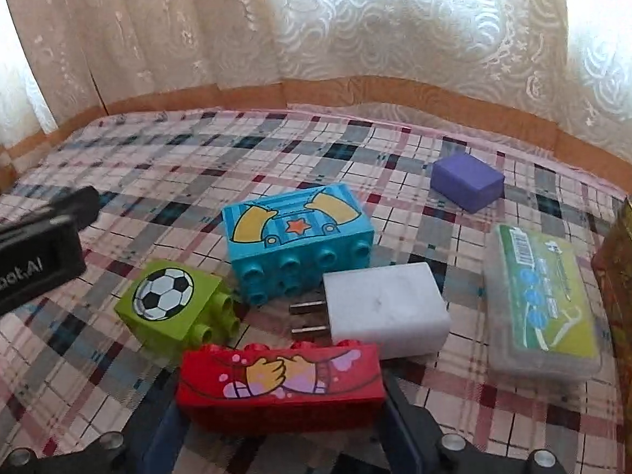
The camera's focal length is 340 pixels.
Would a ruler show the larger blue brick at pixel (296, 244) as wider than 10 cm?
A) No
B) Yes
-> A
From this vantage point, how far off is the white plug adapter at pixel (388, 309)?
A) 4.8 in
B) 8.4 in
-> A
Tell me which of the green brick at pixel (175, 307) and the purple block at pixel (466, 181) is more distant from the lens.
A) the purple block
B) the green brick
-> A
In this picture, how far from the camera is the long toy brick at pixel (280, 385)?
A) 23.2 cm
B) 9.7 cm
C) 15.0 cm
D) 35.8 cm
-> B
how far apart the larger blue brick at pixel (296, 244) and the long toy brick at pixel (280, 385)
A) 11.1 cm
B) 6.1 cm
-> B
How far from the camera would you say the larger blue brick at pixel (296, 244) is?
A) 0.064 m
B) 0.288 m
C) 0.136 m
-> C
